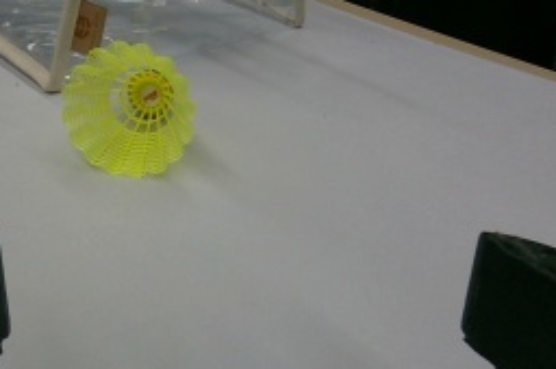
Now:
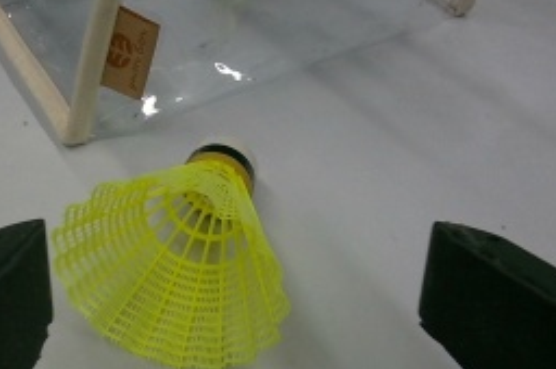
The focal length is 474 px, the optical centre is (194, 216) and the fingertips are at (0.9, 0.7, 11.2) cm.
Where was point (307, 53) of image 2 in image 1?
[201, 45]
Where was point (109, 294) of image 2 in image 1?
[94, 143]
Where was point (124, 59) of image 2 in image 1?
[86, 32]
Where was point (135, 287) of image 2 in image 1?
[108, 143]
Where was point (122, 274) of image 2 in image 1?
[99, 134]
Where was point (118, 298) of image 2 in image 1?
[98, 146]
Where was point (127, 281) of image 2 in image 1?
[102, 138]
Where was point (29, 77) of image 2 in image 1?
[15, 58]
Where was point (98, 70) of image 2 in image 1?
[70, 37]
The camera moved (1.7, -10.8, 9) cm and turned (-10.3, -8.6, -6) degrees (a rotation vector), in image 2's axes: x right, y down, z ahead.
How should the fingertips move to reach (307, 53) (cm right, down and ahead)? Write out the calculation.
In image 1: (201, 45)
Lens distortion: small
With the camera's turn undone = (201, 45) rotated by (10.3, 8.6, 6) degrees = (301, -57)
Shift in y = -57 - 53 = -110 px
Pixels from centre = -57 - 216 = -273 px
Depth = (focal length * move down - pixels from centre * move ahead) / shift = (474 * (-10.8) - (-273) * 9) / (-110) = (-5119.2 - (-2457)) / (-110) = -2662.2 / (-110) = 24.2 cm
Right of the camera = (x - centre x) * depth / focal length = (307 - 194) * 24.2 / 474 = 5.8 cm
Down from the camera = (y - centre y) * depth / focal length = (53 - 216) * 24.2 / 474 = -8.3 cm
Offset = (right, down, depth) - fingertips = (5.8, -8.3, 24.2) - (0.9, 0.7, 11.2) = (4.9, -9.0, 13.0) cm
Would closing now pinch that exact spot? no
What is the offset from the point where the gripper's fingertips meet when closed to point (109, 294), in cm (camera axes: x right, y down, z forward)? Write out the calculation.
In image 1: (94, 143)
Lens distortion: small
With the camera's turn undone = (94, 143) rotated by (10.3, 8.6, 6) degrees = (177, 48)
Shift in y = 48 - 294 = -246 px
Pixels from centre = 48 - 216 = -168 px
Depth = (focal length * move down - pixels from centre * move ahead) / shift = (474 * (-10.8) - (-168) * 9) / (-246) = (-5119.2 - (-1512)) / (-246) = -3607.2 / (-246) = 14.7 cm
Right of the camera = (x - centre x) * depth / focal length = (109 - 194) * 14.7 / 474 = -2.6 cm
Down from the camera = (y - centre y) * depth / focal length = (294 - 216) * 14.7 / 474 = 2.4 cm
Offset = (right, down, depth) - fingertips = (-2.6, 2.4, 14.7) - (0.9, 0.7, 11.2) = (-3.5, 1.7, 3.5) cm
Would closing now pinch that exact spot? no
